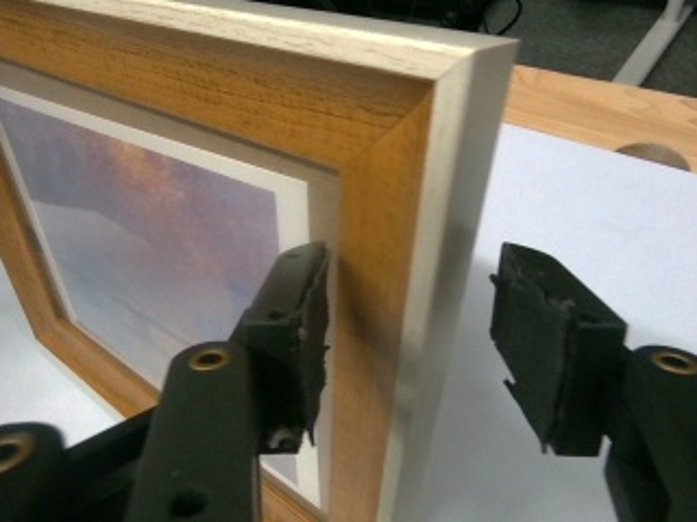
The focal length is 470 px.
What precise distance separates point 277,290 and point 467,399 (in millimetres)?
170

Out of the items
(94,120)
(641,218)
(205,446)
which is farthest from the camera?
(641,218)

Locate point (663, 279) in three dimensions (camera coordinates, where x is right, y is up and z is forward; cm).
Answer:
(16.5, -1.0, 24.0)

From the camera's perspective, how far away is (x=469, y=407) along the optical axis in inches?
8.76

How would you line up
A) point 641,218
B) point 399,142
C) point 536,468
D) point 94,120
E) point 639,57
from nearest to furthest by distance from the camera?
point 399,142 < point 94,120 < point 536,468 < point 641,218 < point 639,57

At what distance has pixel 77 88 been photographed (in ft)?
0.52

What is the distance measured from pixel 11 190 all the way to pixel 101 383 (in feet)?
0.34

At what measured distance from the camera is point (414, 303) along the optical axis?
0.09 m

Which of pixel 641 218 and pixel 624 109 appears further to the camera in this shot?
pixel 624 109

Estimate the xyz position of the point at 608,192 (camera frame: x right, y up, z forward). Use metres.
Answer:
(0.159, 0.042, 0.281)

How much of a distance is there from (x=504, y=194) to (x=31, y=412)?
310mm

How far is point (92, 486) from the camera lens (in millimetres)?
63

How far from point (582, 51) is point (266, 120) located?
153.6 centimetres

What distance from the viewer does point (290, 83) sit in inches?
3.42

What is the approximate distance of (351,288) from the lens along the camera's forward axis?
9.8 centimetres

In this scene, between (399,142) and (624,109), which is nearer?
(399,142)

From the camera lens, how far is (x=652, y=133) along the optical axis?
0.33 m

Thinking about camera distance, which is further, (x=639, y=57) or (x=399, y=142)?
(x=639, y=57)

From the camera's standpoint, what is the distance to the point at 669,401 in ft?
0.19

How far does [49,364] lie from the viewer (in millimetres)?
293

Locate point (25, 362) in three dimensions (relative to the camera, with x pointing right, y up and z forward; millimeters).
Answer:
(-201, -63, 299)

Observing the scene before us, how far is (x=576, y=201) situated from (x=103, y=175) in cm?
25.2
